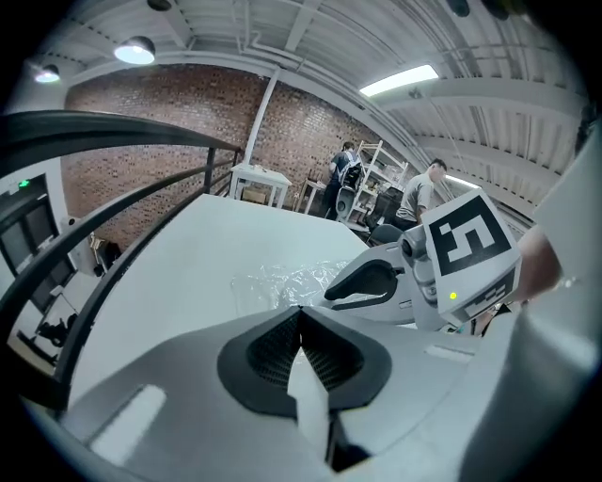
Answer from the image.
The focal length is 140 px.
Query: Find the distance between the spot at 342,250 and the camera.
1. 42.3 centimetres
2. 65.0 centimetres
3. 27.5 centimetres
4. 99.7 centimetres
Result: 1.
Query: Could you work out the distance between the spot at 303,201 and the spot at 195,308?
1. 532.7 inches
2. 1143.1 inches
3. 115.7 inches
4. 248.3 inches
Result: 3.
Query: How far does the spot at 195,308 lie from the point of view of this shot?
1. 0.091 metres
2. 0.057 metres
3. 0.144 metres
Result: 3.
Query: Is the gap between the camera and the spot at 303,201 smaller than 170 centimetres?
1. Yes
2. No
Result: 2.
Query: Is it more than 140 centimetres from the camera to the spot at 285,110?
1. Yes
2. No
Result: 1.
